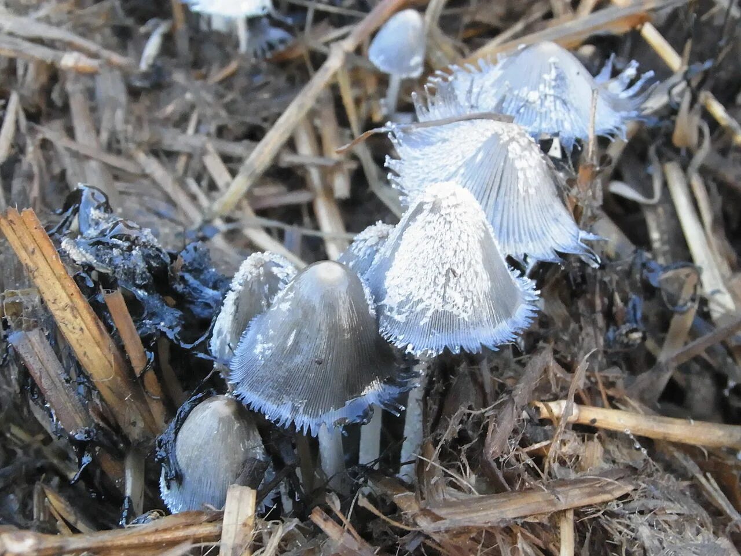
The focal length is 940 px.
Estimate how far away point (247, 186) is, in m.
0.197
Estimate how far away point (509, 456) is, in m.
0.135
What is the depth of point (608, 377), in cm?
15.7
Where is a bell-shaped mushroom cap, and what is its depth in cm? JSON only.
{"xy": [550, 93], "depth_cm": 15.9}
